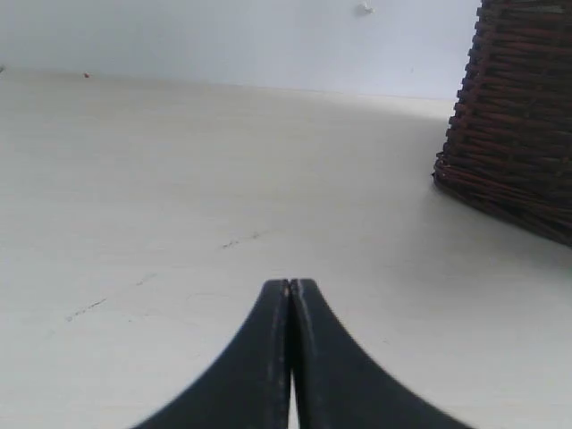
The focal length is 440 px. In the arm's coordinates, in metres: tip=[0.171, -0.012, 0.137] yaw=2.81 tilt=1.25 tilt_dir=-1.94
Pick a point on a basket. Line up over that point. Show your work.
Basket: pixel (519, 116)
Spot straight below the gripper: below the picture
Offset right in the picture ~ 0.230 m
Offset up in the picture ~ 0.300 m
Picture right, in the arm's axes = (cos(yaw), sin(yaw)) = (cos(2.81), sin(2.81)) = (-0.946, 0.326)
Picture up, in the arm's axes = (-sin(yaw), cos(yaw)) = (-0.326, -0.946)
Move = offset right * picture right + offset up * picture up = 0.230 * (-0.946, 0.326) + 0.300 * (-0.326, -0.946) = (-0.315, -0.209) m
New position = tip + move = (0.171, -0.012) + (-0.315, -0.209) = (-0.144, -0.221) m
Length of the move = sqrt((-0.315)**2 + (-0.209)**2) = 0.378 m
Lined up already (within 0.02 m)? 0.378 >= 0.02, so no
